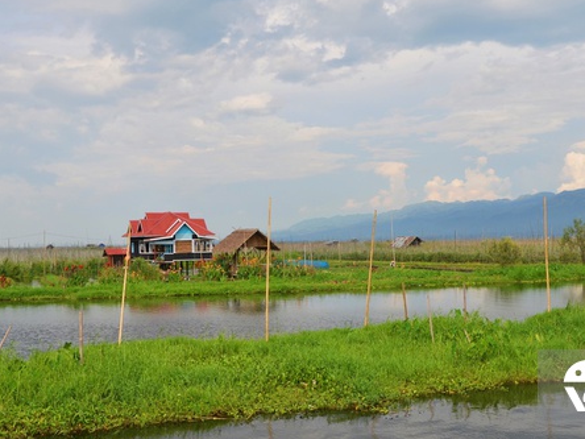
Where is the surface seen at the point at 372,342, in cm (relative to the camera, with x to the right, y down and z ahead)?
(198, 303, 1611)

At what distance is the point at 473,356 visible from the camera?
558 inches

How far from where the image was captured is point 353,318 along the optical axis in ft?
78.4

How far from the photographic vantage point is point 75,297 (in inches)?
1261

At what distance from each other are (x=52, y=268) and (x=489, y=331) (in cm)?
3697

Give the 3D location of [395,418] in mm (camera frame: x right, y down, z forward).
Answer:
(1811, 3470, 11400)

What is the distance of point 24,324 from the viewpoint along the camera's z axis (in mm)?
23648

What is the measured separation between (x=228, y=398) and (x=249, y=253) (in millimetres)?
29960

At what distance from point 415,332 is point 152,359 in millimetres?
6559

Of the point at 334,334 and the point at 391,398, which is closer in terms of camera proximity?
the point at 391,398

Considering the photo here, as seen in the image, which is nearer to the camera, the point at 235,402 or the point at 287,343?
the point at 235,402

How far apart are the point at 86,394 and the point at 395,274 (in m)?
32.4

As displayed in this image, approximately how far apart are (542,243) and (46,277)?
1852 inches

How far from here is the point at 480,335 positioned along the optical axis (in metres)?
14.7

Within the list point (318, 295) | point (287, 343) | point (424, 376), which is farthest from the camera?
point (318, 295)

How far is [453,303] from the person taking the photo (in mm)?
28388

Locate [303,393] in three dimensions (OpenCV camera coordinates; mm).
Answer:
(217, 3219, 12187)

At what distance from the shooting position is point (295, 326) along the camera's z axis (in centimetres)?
2208

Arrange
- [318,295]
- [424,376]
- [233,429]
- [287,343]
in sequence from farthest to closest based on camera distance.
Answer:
[318,295] → [287,343] → [424,376] → [233,429]

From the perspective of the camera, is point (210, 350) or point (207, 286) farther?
point (207, 286)

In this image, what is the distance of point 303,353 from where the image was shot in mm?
13264

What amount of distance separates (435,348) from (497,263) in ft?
137

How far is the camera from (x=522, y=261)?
54021 mm
